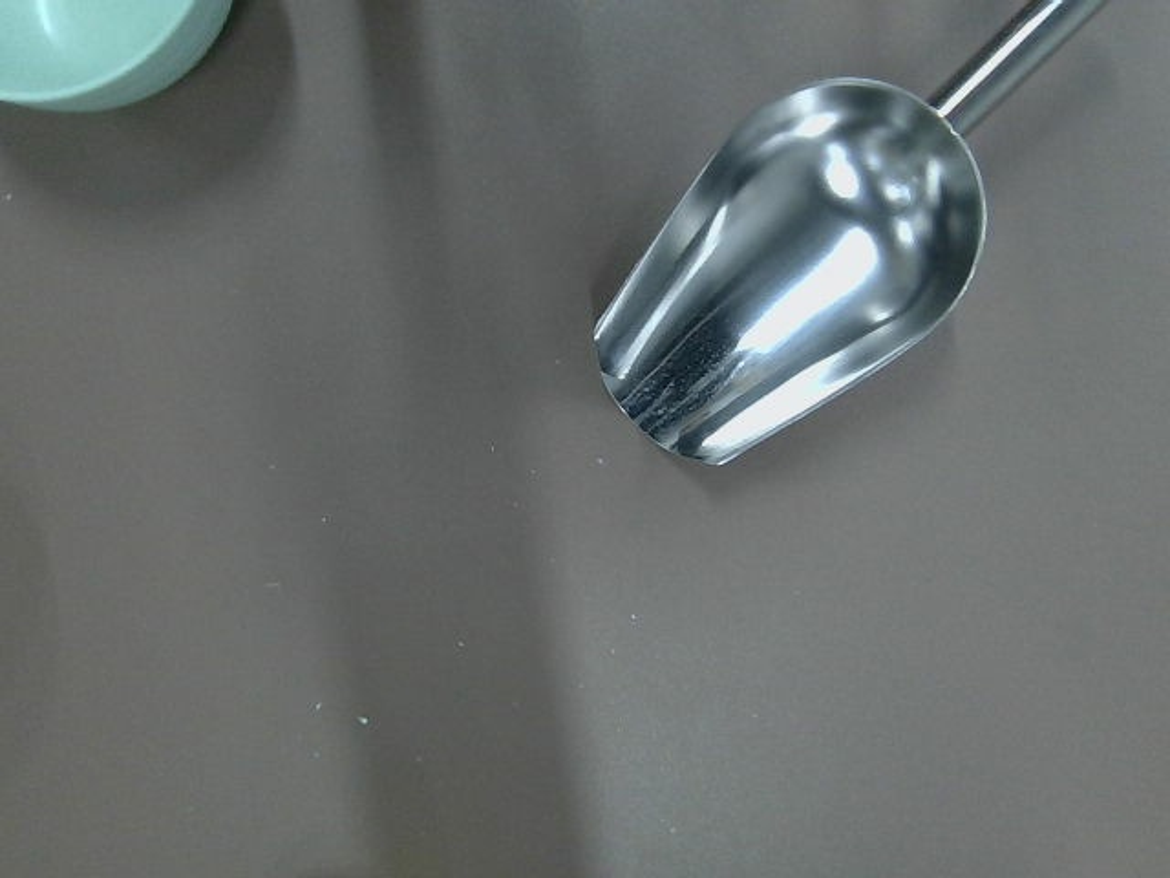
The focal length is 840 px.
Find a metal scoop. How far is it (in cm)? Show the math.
Position in the image: (796, 267)
Opposite edges: (749, 117), (963, 291)
Apparent span = √((963 - 749)² + (291 - 117)²) = 276 px
True span ≈ 9.4 cm
Distance from the camera = focal length · true span / apparent span = 840 · 9.4 / 276 = 28.6 cm
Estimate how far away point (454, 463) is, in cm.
34.0
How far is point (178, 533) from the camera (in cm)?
34.8
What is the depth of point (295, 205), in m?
0.34
